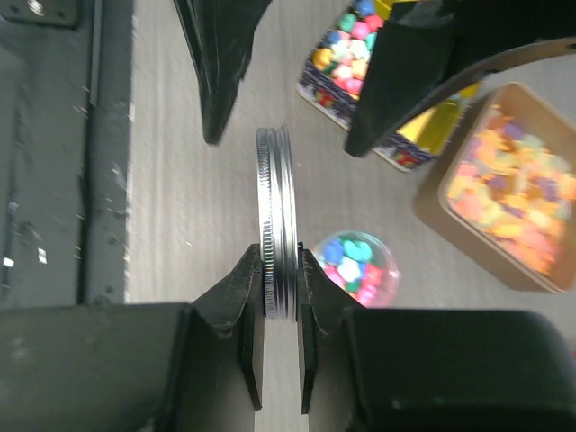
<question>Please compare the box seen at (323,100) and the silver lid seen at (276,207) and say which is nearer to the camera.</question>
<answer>The silver lid is in front.</answer>
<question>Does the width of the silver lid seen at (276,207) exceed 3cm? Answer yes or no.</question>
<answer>No.</answer>
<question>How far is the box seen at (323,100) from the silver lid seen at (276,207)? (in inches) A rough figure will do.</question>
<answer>Roughly 11in in a straight line.</answer>
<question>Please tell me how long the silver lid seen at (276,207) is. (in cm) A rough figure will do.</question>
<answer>It measures roughly 7cm.</answer>
